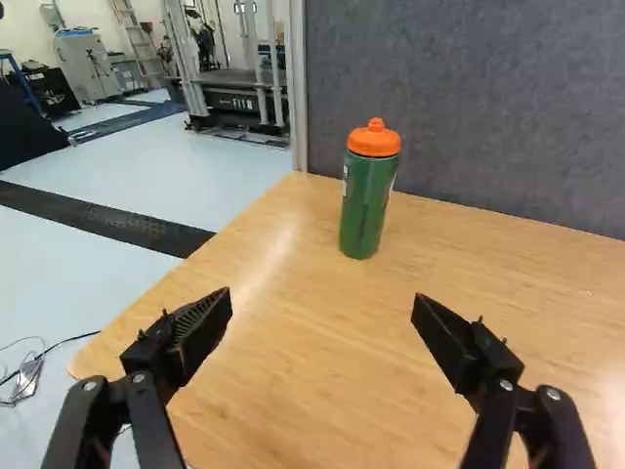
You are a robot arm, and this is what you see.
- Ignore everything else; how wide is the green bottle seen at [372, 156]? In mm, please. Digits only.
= 67
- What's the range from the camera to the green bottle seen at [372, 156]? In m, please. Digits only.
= 0.298
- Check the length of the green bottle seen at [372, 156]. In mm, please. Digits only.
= 219
